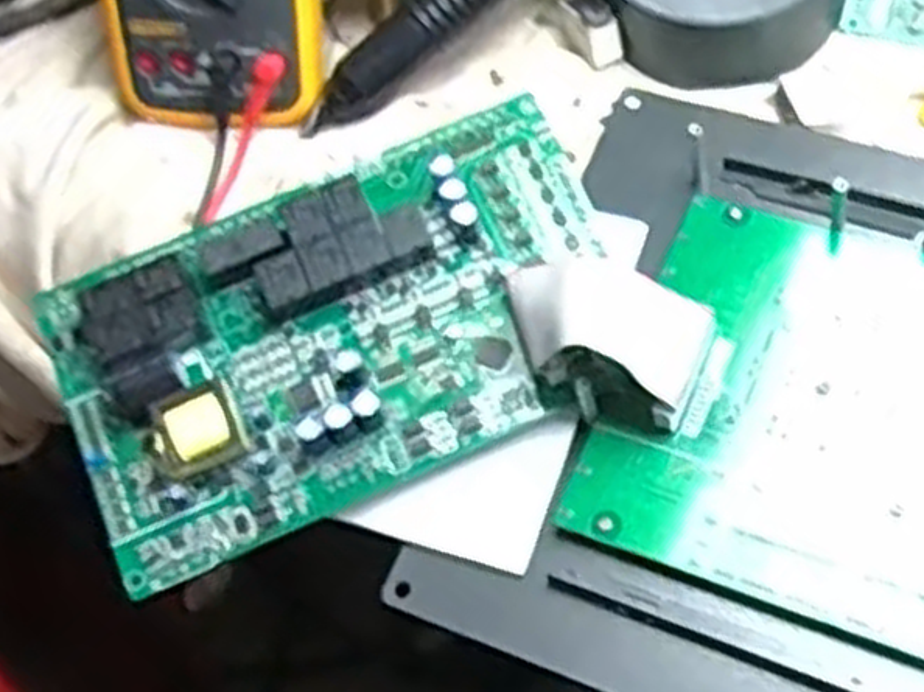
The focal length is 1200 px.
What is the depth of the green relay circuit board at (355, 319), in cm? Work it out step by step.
Opposite edges: (78, 452), (600, 236)
Actual span ≈ 20.0 cm
Span in the image = √((600 - 78)² + (452 - 236)²) = 565 px
Distance from the camera = focal length × actual span / span in the image = 1200 × 20.0 / 565 = 42.5 cm
